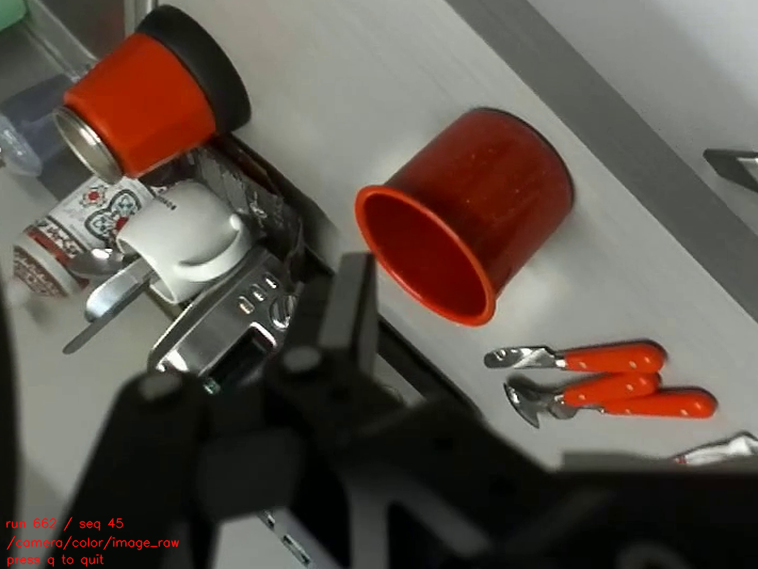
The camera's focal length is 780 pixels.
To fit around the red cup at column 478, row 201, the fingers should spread 78 millimeters.
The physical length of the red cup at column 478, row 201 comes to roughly 115 millimeters.
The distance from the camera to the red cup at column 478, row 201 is 377 millimeters.
